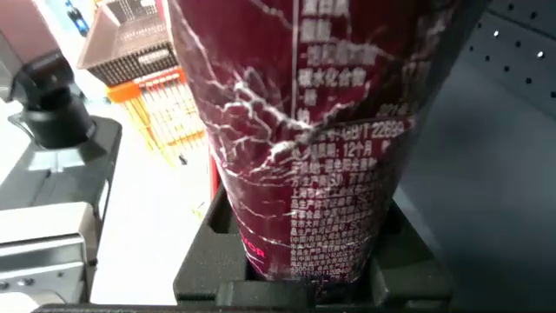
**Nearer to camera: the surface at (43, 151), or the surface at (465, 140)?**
the surface at (465, 140)

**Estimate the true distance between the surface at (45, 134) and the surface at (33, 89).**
roughly 7.3 cm

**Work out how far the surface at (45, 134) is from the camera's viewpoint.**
That's 42.0 cm.

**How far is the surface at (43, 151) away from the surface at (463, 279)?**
The distance is about 54.7 cm.

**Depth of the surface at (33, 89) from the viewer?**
About 37.9 cm from the camera.

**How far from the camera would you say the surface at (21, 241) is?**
Maybe 34.5 cm.

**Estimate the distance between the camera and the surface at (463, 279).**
About 18.6 cm from the camera.

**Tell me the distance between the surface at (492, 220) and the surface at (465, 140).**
I get 8.6 cm.

